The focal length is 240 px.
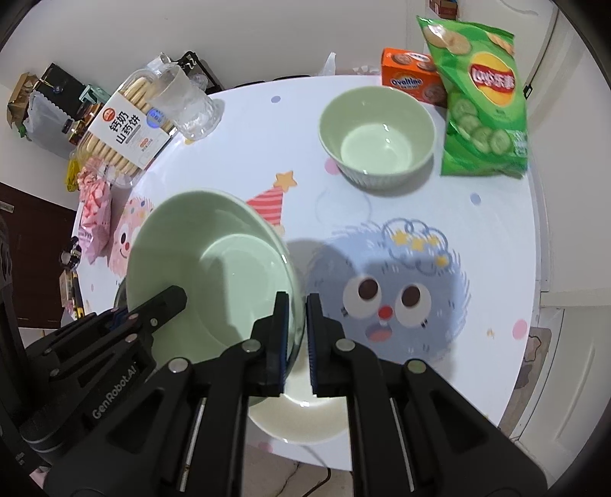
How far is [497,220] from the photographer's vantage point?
0.196 m

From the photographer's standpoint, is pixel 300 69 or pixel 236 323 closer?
pixel 236 323

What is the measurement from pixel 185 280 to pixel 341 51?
98.9 cm

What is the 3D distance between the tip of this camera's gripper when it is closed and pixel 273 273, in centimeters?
2.8

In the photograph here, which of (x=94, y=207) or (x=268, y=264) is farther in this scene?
(x=94, y=207)

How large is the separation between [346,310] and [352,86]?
30.3 centimetres

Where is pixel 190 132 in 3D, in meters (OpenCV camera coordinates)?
(-0.171, -0.176, 0.328)

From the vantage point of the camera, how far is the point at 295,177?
0.277 m

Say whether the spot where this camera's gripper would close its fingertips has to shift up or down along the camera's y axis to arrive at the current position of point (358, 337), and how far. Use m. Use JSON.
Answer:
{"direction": "down", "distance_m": 0.062}

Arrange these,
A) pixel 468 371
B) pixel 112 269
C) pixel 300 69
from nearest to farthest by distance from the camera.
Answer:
pixel 468 371 → pixel 112 269 → pixel 300 69

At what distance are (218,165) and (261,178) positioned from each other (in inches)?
3.10

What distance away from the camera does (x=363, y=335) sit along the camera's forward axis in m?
0.220

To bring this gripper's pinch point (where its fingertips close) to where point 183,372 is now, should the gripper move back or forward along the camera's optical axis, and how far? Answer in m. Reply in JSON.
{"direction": "back", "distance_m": 0.068}

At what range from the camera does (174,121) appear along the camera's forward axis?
11.82 inches

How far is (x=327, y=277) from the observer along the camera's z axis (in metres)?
0.243

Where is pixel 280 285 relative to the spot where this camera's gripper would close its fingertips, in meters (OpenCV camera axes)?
(-0.011, -0.009, 0.017)

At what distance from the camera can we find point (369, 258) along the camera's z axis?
0.769 feet

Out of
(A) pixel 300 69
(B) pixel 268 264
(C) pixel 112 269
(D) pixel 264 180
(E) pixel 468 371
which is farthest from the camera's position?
(A) pixel 300 69

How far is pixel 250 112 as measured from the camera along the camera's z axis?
0.324m

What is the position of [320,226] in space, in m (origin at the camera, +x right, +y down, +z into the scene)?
(0.027, -0.016, 0.256)

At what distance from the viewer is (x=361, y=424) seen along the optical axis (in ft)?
0.142

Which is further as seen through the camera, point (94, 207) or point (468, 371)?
point (94, 207)

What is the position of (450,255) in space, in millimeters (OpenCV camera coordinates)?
(163, 15, 209)

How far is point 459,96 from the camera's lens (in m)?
0.157

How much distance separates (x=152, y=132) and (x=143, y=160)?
5.8 centimetres

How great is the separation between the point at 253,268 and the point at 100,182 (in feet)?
1.272

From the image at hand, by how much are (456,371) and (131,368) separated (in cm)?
28.0
